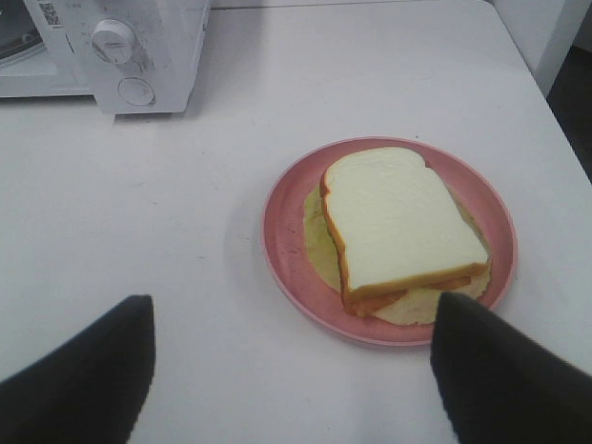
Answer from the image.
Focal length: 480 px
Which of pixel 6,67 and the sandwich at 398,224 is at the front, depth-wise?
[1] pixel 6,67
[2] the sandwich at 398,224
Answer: [2]
